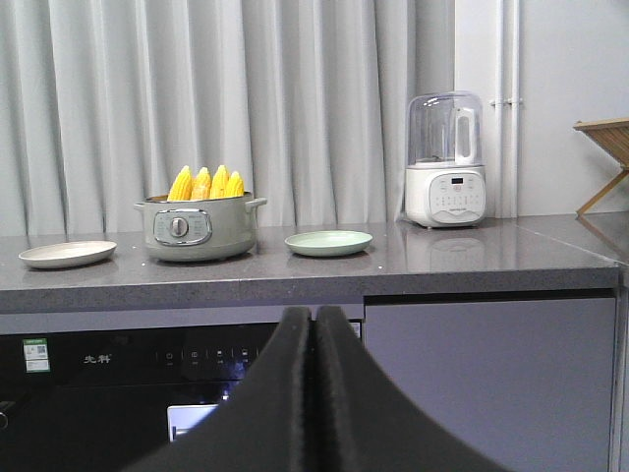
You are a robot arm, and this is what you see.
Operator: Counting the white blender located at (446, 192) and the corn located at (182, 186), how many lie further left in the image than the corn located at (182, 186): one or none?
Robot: None
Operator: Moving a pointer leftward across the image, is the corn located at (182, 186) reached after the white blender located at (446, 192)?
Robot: Yes
